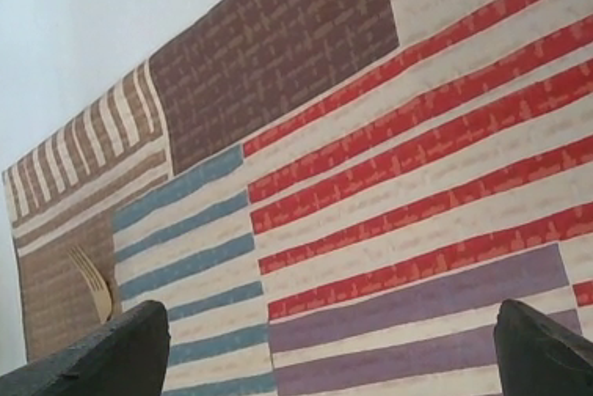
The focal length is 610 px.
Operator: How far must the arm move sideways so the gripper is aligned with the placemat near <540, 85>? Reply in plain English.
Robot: Probably 8.2 cm right.
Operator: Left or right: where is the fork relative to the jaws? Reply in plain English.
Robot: left
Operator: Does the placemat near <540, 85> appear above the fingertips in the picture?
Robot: Yes.
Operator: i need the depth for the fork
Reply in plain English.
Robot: Somewhere near 45.7 cm.
